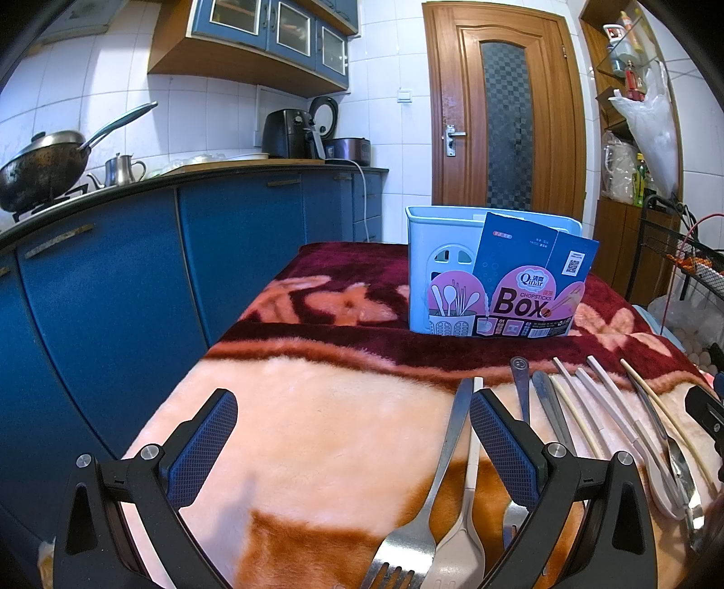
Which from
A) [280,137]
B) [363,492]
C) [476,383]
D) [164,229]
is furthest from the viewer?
[280,137]

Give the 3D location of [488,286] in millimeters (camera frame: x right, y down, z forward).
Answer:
(110, -20, 213)

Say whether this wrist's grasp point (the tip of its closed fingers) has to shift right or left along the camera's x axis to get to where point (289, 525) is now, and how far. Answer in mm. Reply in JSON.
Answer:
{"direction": "left", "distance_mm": 31}

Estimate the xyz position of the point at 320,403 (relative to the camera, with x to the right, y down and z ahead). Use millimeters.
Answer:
(-24, 62, 178)

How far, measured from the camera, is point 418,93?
1.17 metres

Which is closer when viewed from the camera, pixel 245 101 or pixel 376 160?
pixel 245 101

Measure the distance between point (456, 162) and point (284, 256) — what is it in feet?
3.41

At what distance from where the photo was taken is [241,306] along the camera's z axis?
0.73 meters

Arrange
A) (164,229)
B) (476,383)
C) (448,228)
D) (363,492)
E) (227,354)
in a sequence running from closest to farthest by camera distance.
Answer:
(363,492) < (476,383) < (448,228) < (227,354) < (164,229)

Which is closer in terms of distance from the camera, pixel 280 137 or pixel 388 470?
pixel 388 470

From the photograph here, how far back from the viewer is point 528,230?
179 millimetres

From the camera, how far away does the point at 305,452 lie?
0.466ft

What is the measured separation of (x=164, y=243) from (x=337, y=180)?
2.503 ft

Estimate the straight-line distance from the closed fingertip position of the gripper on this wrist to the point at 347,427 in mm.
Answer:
47

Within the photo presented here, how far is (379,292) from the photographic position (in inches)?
13.26

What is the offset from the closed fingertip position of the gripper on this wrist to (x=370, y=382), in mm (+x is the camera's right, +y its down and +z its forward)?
(10, 17, 64)

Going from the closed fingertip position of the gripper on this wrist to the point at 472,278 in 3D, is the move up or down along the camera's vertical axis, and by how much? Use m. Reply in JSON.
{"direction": "up", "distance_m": 0.060}

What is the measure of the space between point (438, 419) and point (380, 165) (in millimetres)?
1580

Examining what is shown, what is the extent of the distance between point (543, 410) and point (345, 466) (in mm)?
137

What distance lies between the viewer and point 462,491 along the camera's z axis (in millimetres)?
113

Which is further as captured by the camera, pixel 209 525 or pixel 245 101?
pixel 245 101

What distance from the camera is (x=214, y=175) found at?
1.755 ft

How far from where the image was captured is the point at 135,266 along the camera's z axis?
42.3 cm

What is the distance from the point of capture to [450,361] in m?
0.21

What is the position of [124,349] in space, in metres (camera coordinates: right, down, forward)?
(-0.474, 0.082, 0.422)

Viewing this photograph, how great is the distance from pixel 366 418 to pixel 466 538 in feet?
0.32

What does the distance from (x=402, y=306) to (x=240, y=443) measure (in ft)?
0.73
